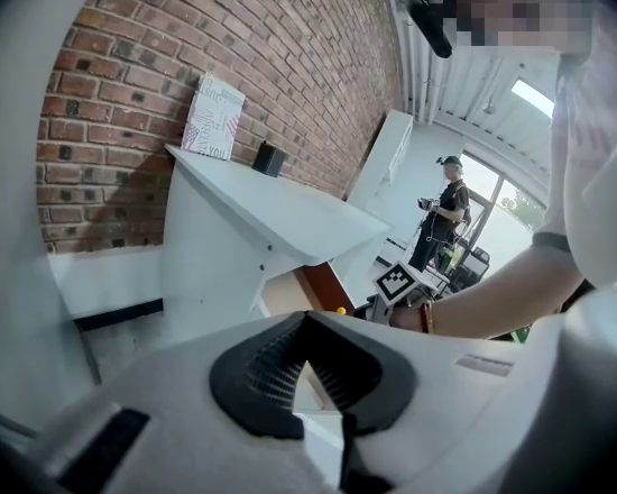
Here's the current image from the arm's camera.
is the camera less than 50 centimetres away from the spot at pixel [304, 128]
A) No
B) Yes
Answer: A) No
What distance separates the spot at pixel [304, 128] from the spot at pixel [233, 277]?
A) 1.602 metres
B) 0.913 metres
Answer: B) 0.913 metres
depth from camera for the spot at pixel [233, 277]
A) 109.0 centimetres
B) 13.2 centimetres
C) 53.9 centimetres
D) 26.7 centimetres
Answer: D) 26.7 centimetres
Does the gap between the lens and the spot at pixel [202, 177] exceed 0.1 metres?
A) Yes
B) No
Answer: A) Yes
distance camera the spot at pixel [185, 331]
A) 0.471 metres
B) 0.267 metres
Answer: A) 0.471 metres
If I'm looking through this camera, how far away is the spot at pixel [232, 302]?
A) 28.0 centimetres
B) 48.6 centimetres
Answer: A) 28.0 centimetres
